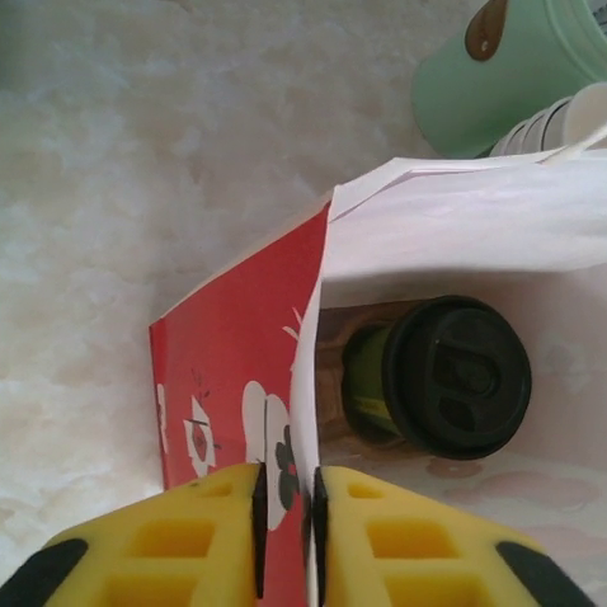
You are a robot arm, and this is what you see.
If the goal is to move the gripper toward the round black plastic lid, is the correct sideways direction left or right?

right

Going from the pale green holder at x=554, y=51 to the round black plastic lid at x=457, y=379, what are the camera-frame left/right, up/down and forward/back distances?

left: 0.076 metres, then down: 0.195 metres, then back: 0.045 metres

